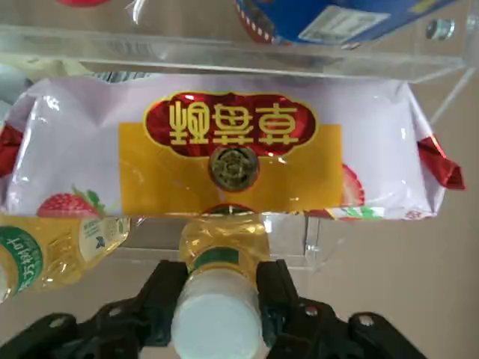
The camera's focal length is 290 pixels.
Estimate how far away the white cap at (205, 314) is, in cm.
10.7
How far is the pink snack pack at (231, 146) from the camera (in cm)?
11.3
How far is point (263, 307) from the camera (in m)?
0.106
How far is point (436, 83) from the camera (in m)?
0.277
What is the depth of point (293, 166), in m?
0.106
